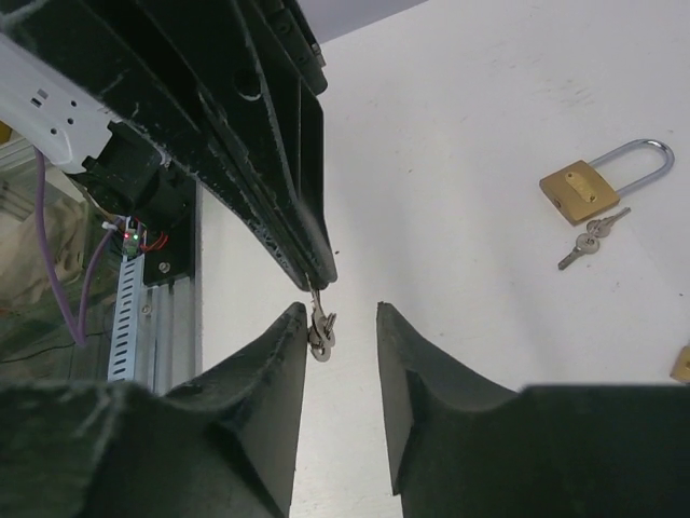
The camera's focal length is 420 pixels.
Operator: The spot at 96,55 and the spot at 397,87: how much farther off is the second one (centimeters)? A rough figure will do. Just the number.
Robot: 44
Operator: The spot at 636,283 and the spot at 650,124: how much farther off is the second one (centimeters)? A rough figure will do. Just the number.
Robot: 6
Operator: The spot at 96,55 and the spot at 636,283: distance (centimeters)? A rough figure will do. Just the number.
Robot: 41
Operator: How long would a straight line from the spot at 650,124 to the spot at 397,87 be (centimeters)? A rough figure will do. Just the number.
Robot: 29
